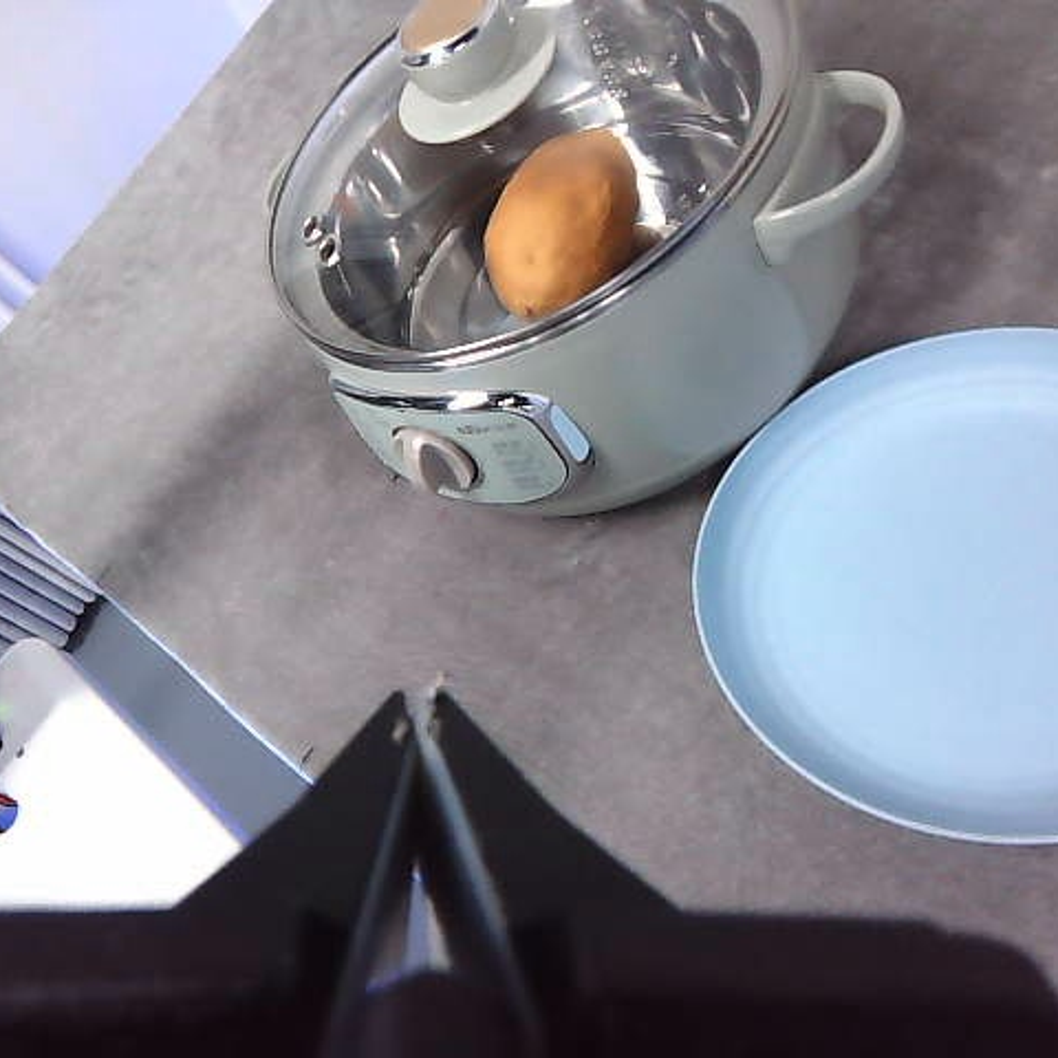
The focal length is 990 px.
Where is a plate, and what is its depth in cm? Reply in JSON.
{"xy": [902, 545], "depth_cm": 38.9}
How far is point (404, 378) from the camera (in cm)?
39.5
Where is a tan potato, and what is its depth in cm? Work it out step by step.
Location: (560, 232)
Edges: (488, 267), (633, 175)
Span in the image = √((633 − 488)² + (267 − 175)²) = 172 px
Actual span ≈ 7.6 cm
Depth = focal length × actual span ÷ span in the image = 990 × 7.6 ÷ 172 = 43.7 cm
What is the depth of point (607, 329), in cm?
36.0
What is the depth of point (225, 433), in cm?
64.2
